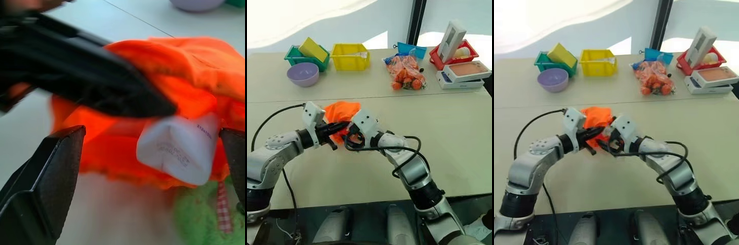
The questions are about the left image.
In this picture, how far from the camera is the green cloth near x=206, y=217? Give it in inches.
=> Approx. 5.4in
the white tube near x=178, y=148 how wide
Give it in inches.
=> Approx. 1.6in
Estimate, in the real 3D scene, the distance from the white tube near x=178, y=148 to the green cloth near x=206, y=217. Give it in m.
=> Approx. 0.072m
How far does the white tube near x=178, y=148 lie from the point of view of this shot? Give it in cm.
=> Approx. 9.8cm
